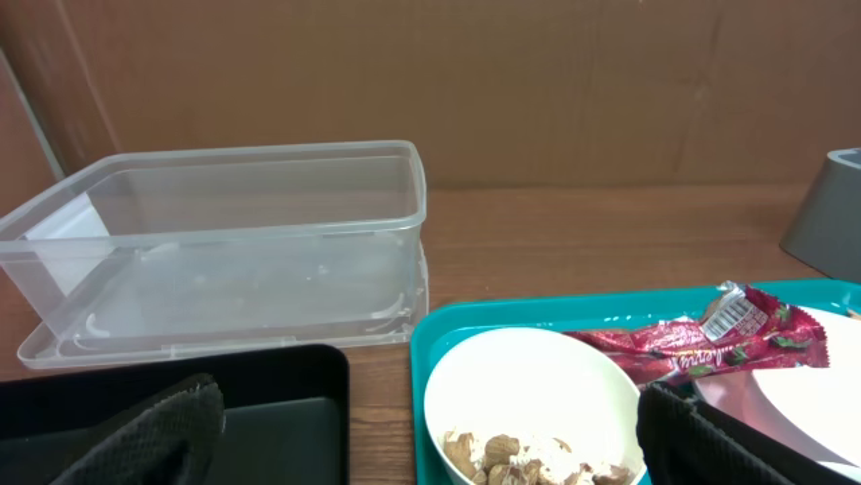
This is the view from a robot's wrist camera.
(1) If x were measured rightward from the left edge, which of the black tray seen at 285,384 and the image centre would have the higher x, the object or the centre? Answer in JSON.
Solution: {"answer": "the centre"}
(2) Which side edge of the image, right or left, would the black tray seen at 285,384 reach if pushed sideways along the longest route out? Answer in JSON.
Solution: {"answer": "right"}
